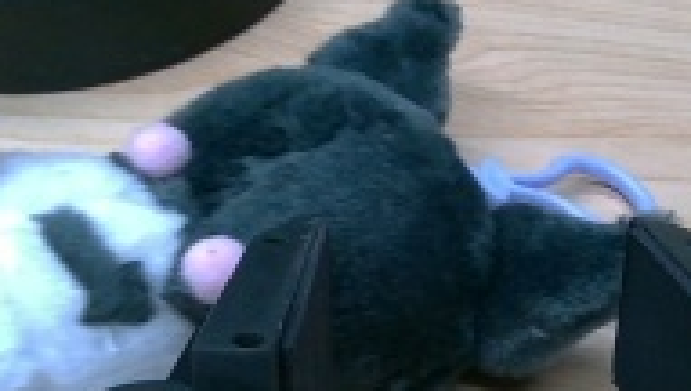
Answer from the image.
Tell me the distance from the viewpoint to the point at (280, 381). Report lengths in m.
0.072

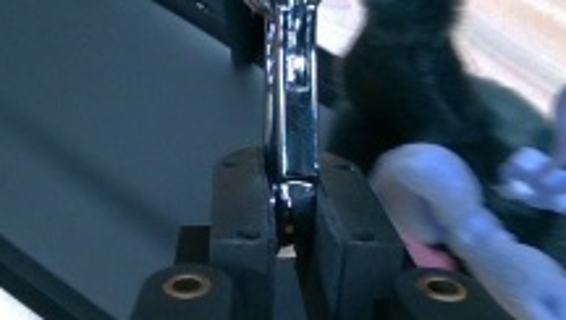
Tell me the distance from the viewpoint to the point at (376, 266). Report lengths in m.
0.077

